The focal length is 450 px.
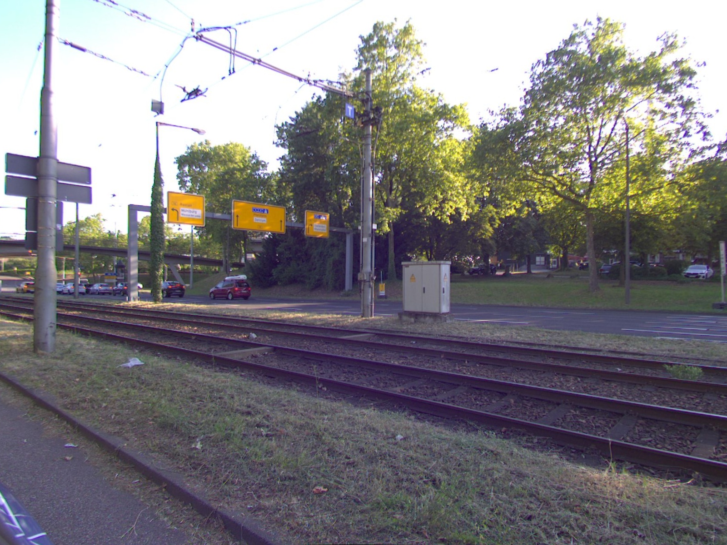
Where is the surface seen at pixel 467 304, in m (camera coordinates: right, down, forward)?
(6.86, 2.08, 29.90)

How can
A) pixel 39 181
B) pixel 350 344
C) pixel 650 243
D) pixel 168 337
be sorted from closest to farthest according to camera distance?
pixel 39 181 → pixel 350 344 → pixel 168 337 → pixel 650 243

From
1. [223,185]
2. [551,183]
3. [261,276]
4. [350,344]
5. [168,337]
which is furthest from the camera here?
[223,185]

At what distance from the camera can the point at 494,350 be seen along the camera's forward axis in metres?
9.72

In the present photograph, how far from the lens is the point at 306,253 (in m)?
49.2

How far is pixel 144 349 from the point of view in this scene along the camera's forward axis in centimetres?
977

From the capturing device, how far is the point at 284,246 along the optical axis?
158ft

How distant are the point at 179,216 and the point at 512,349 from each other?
25.0 m

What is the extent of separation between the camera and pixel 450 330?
1188 centimetres

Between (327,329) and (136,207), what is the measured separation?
19184mm

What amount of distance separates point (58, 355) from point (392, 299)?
2847 centimetres

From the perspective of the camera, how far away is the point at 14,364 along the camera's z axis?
23.5ft

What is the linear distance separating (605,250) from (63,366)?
3791 centimetres

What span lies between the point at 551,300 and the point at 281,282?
29.1m

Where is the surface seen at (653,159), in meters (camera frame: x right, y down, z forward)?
(15.79, -6.01, 24.83)

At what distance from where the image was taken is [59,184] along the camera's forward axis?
28.3 feet

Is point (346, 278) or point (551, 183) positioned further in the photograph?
point (346, 278)

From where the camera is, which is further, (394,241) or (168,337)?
(394,241)

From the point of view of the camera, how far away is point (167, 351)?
928 cm

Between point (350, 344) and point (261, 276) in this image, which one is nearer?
point (350, 344)

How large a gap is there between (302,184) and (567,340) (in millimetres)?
36764

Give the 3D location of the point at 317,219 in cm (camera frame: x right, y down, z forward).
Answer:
(-375, -427, 3727)

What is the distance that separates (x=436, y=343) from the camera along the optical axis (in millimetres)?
10758
